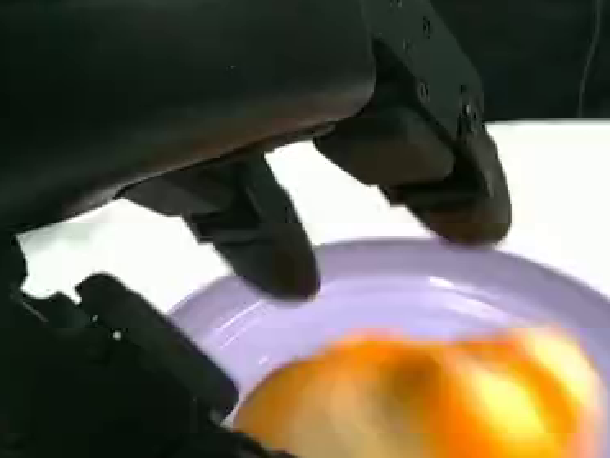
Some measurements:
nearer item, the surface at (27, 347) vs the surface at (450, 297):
the surface at (27, 347)
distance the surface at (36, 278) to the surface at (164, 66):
0.310 m
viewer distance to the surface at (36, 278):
0.348 m
